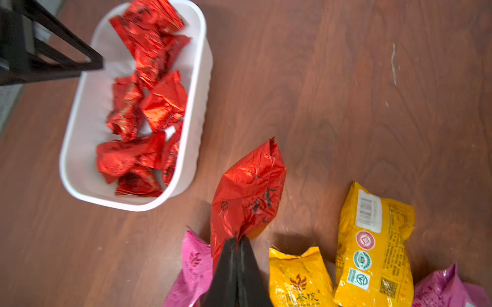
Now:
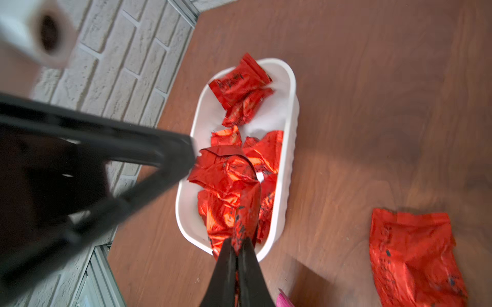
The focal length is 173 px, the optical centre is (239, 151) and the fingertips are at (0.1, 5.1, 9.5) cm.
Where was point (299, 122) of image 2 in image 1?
[213, 76]
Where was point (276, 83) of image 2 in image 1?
[190, 29]
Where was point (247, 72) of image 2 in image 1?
[155, 7]
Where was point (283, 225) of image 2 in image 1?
[194, 172]
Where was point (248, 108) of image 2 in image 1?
[157, 54]
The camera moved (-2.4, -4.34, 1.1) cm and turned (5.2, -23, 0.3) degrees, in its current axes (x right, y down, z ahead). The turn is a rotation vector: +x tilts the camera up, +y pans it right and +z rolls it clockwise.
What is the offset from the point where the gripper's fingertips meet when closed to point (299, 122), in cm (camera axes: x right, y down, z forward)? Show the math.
In image 1: (213, 76)
Lens distortion: small, but non-square pixels can throw off triangulation
Depth ≈ 26.6 cm
Right of the camera ≈ 9.4 cm
Down from the camera ≈ -4.2 cm
Offset = (right, down, depth) - fingertips = (9.4, -4.2, 26.6) - (0.1, 5.1, 9.5) = (9.3, -9.3, 17.1) cm
Between the fingers? no
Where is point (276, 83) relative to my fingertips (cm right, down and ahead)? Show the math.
In image 1: (190, 29)
Lens distortion: small, but non-square pixels can throw off triangulation
Depth ≈ 28.5 cm
Right of the camera ≈ 6.2 cm
Down from the camera ≈ -10.5 cm
Offset = (right, down, depth) - fingertips = (6.2, -10.5, 28.5) - (0.1, 5.1, 9.5) = (6.1, -15.6, 19.0) cm
Between the fingers? no
